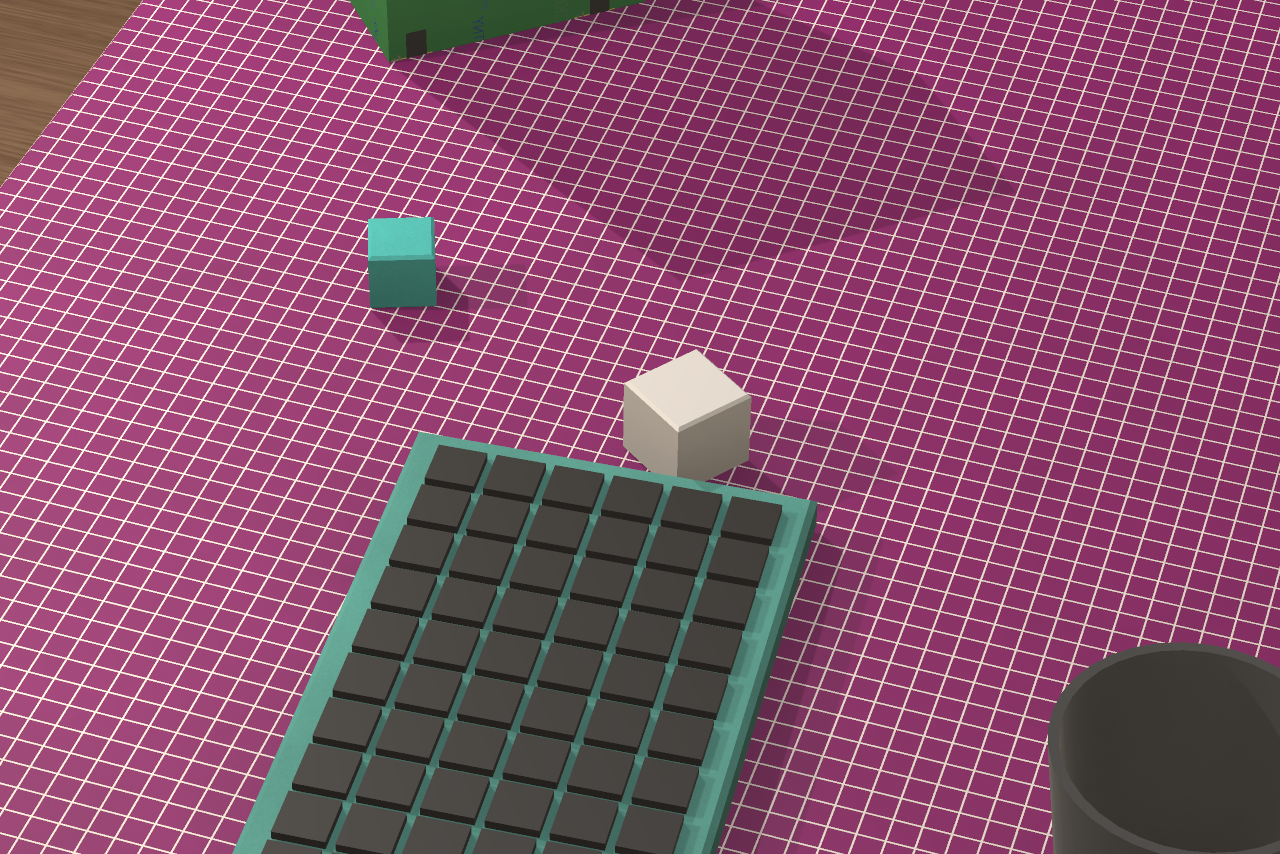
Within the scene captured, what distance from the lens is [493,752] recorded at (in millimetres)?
1001

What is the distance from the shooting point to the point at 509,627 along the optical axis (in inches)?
40.90

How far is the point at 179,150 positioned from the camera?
124.0cm

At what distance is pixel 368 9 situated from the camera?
1288 millimetres

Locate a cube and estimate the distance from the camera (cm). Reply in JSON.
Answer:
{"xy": [402, 262], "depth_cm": 116.2}

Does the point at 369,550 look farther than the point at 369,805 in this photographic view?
Yes

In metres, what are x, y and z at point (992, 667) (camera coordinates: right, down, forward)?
(0.107, 0.073, 1.053)

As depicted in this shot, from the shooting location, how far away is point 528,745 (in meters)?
1.003

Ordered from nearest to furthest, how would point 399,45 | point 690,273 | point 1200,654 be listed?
1. point 1200,654
2. point 690,273
3. point 399,45

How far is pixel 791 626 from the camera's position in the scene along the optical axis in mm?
1065

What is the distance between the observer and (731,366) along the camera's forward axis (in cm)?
115.5

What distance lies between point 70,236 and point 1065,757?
445 mm

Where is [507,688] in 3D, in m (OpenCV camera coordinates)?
(-0.039, 0.077, 1.020)

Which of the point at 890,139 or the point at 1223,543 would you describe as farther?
the point at 890,139

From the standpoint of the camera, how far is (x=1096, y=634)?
1.064 meters

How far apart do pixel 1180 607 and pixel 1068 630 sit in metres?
0.037

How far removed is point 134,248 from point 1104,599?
0.359m

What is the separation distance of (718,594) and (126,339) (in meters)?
0.239
